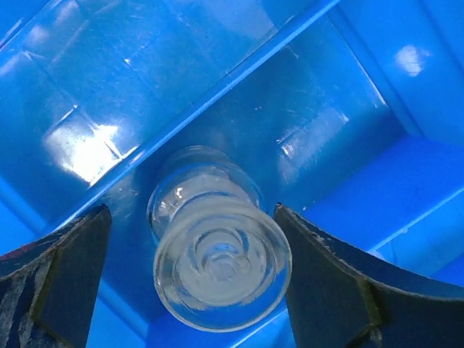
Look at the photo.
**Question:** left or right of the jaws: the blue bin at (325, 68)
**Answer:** right

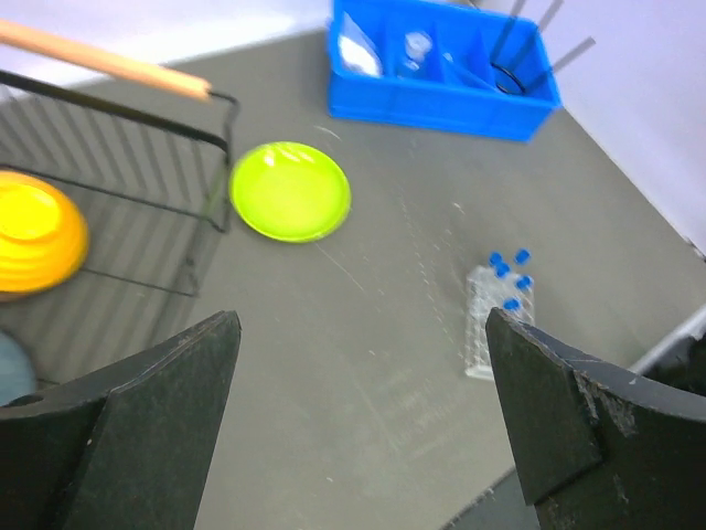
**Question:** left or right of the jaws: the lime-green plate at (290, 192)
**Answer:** left

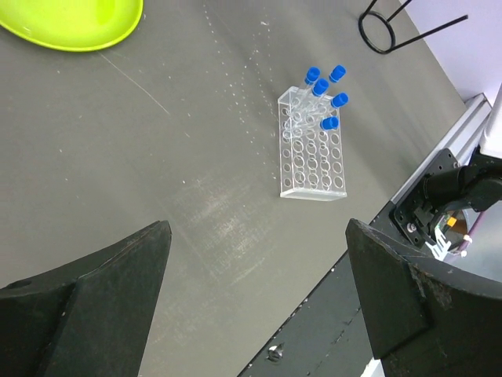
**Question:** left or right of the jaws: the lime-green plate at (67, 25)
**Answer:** left

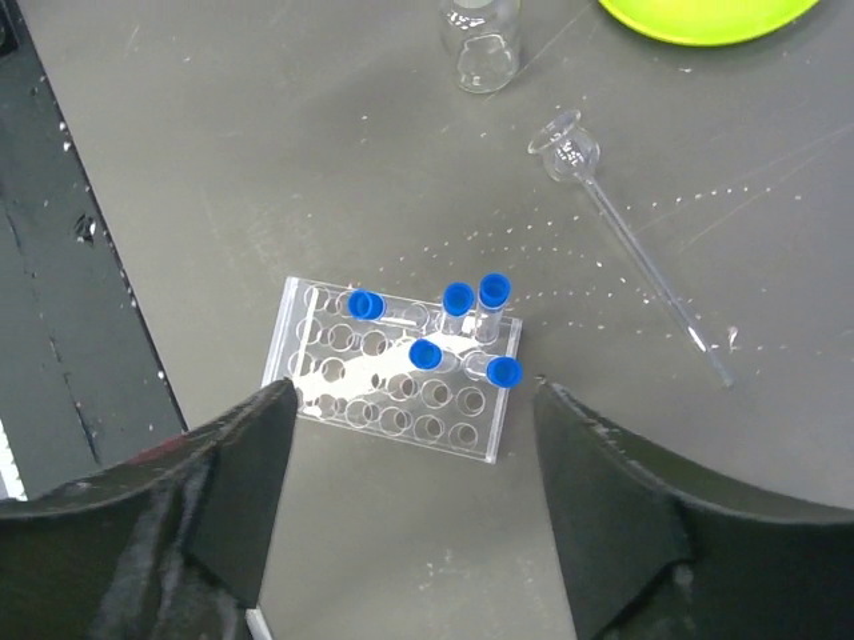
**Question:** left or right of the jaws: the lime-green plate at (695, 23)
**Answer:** right

